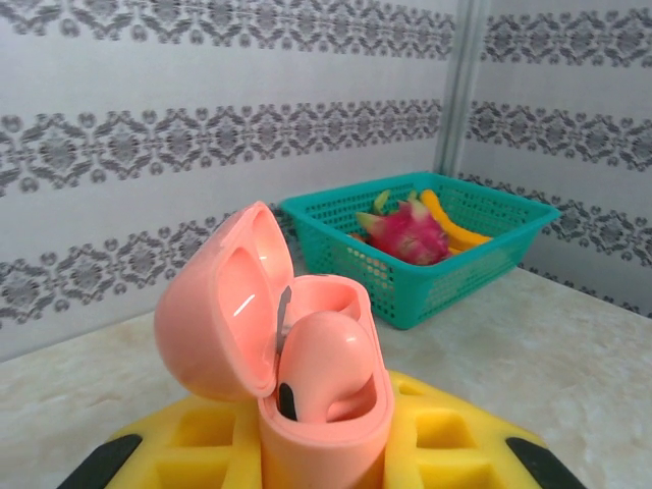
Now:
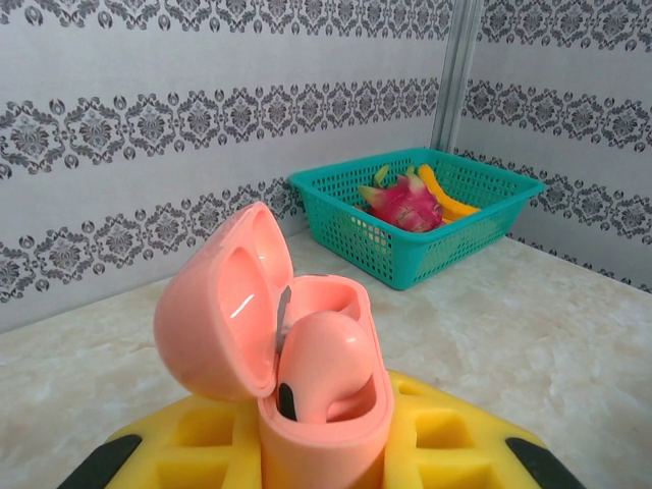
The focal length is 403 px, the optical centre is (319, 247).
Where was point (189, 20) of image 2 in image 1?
[168, 32]
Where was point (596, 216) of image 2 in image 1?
[616, 245]
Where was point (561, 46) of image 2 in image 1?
[572, 64]
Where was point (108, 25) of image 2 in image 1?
[74, 35]
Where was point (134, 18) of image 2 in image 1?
[105, 28]
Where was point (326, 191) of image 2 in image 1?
[321, 218]
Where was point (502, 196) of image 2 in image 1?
[512, 223]
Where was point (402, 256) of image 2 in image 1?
[405, 291]
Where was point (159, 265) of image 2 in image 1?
[133, 300]
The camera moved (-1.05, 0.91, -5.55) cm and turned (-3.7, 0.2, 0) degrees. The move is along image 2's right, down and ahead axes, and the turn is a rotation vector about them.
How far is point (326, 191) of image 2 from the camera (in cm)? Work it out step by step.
Same point in image 1: (321, 218)
Lens distortion: small
Without the rotation = (321, 218) rotated by (3.7, -0.2, 0) degrees = (320, 192)
Shift in x = 320 - 326 = -6 px, too small to triangulate
Depth by eye ≈ 66.5 cm
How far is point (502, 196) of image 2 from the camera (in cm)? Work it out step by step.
Same point in image 1: (512, 223)
Lens distortion: small
Without the rotation = (512, 223) rotated by (3.7, -0.2, 0) degrees = (511, 197)
Shift in x = 511 - 502 = 9 px, too small to triangulate
Depth by eye ≈ 69.4 cm
